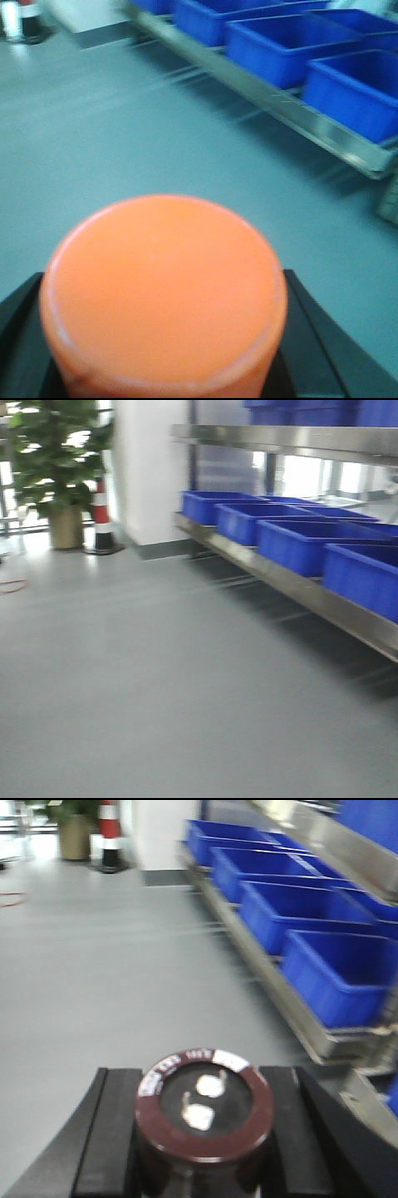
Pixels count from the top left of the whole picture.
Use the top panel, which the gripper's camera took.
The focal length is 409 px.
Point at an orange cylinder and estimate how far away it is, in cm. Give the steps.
Pixel: (163, 279)
Opposite edges: (39, 296), (287, 296)
Apparent size = 287 - 39 = 248 px
Actual size ≈ 5.1 cm
Depth = focal length * actual size / apparent size = 409 * 5.1 / 248 = 8.4 cm
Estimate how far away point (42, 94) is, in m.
2.156
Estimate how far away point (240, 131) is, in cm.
196.4
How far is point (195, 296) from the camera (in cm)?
8.3
